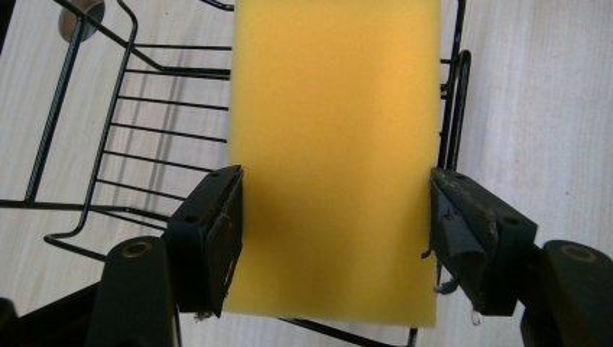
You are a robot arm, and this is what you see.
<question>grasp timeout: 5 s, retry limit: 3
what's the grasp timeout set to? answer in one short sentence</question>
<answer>the grasp timeout is set to 5 s.</answer>
<question>At what distance from the camera does the yellow sponge located at (333, 161) appear (cm)? Answer in JSON.</question>
<answer>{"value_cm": 9.6}</answer>
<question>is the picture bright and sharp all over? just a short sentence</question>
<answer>no, it's a bit dim and soft, especially around the dark gripper parts.</answer>
<question>I need to know: is pixel (581, 282) nearer the camera than pixel (334, 243) is? Answer in JSON.</question>
<answer>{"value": true}</answer>
<question>Which of pixel (469, 239) or pixel (84, 67) is the shorter distance from the camera? Answer in JSON.</question>
<answer>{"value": "pixel (469, 239)"}</answer>
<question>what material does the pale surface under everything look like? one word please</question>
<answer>wood</answer>
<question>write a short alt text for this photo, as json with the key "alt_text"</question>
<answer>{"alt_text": "a black robot gripper holding a yellow sponge above a black wire rack"}</answer>
